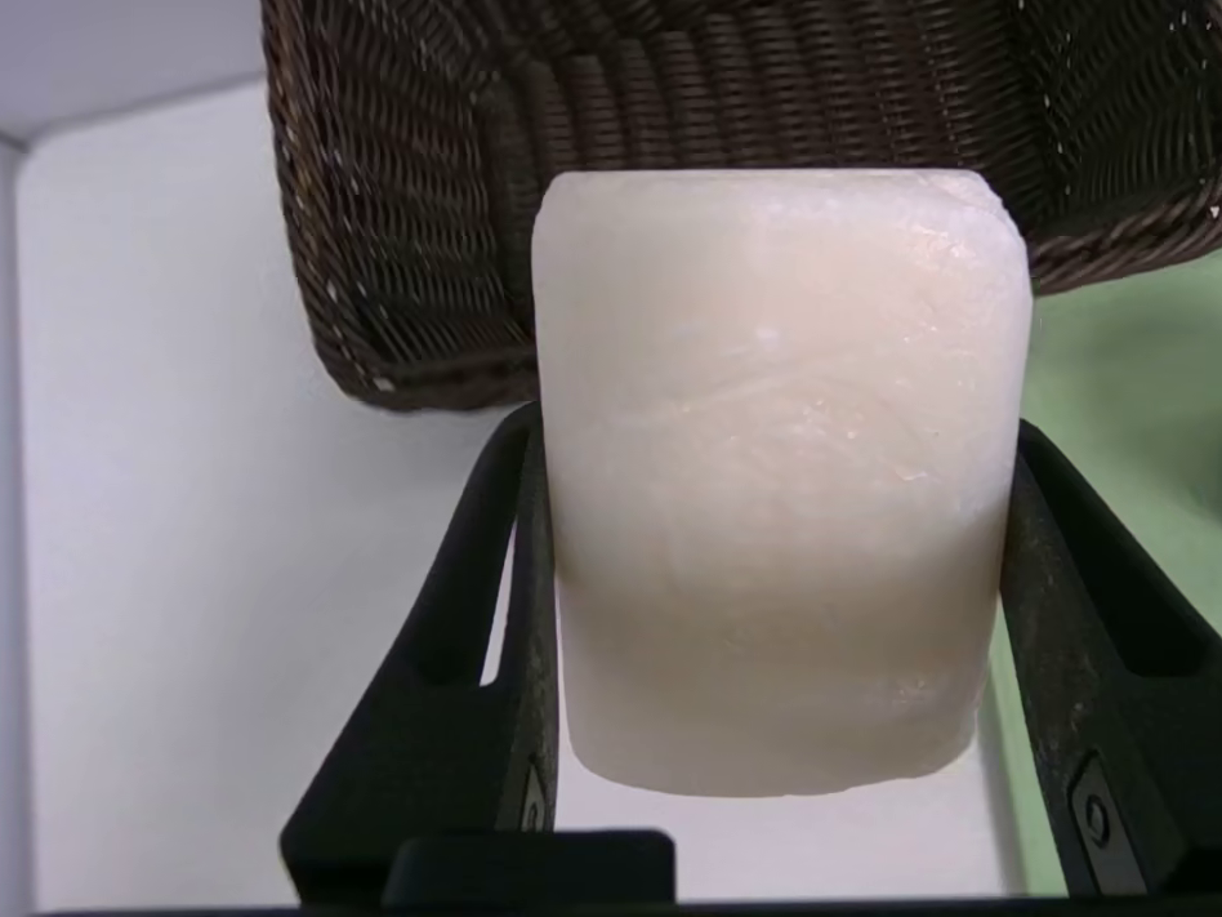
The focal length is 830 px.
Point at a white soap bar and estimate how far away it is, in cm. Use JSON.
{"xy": [788, 308], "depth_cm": 10.2}
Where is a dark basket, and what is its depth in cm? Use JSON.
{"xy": [1091, 93], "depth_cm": 30.1}
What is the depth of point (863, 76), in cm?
34.9
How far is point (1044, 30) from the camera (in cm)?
32.1
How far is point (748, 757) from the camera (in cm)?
12.0
